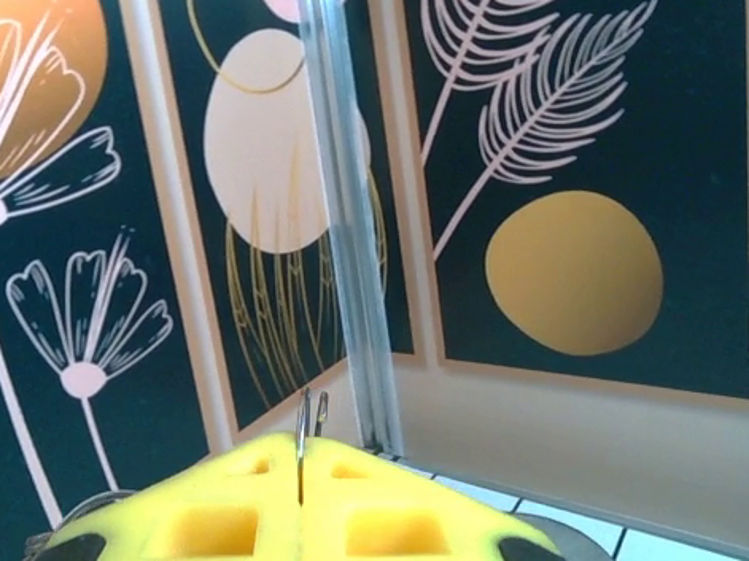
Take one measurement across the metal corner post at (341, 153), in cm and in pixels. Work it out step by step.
Physical size ≈ 5.0 cm
Edges: (320, 157), (361, 151)
Size in the image = √((361 - 320)² + (157 - 151)²) = 41 px
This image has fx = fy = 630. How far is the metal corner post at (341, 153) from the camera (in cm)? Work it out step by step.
Depth = focal length · physical size / size in the image = 630 · 5.0 / 41 = 76.8 cm
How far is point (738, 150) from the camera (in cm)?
54.0
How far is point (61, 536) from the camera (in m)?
0.065
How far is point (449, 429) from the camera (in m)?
0.804
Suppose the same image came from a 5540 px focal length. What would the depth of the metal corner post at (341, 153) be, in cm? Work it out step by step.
Depth = focal length · physical size / size in the image = 5540 · 5.0 / 41 = 675.6 cm
